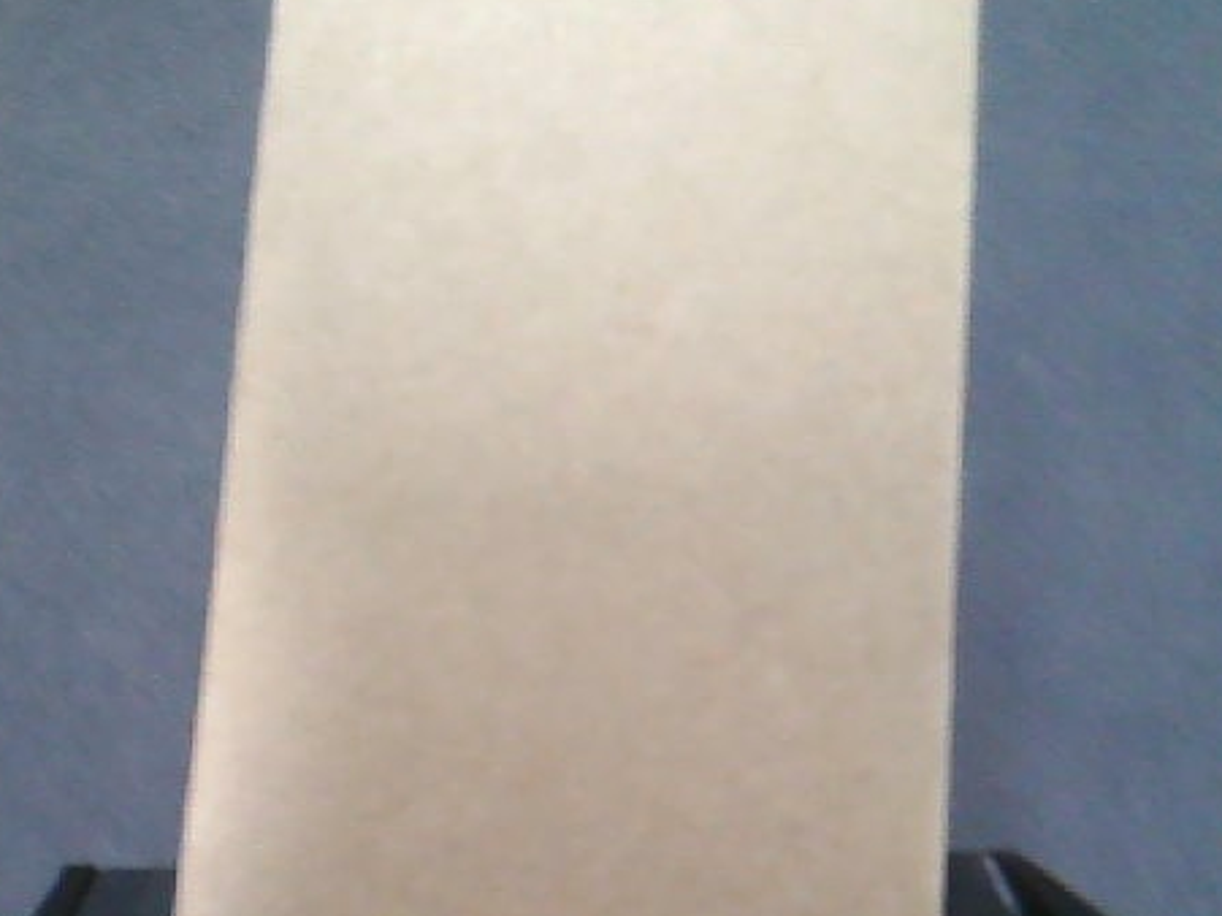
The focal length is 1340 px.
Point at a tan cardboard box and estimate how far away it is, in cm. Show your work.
Pixel: (581, 632)
Endpoints: (211, 616), (950, 647)
Size in pixels = √((950 − 211)² + (647 − 616)²) = 740 px
Real size ≈ 5.1 cm
Depth = focal length × real size / size in pixels = 1340 × 5.1 / 740 = 9.2 cm
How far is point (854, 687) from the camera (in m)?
0.090
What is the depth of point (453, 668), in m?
0.089
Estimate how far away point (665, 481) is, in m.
0.090
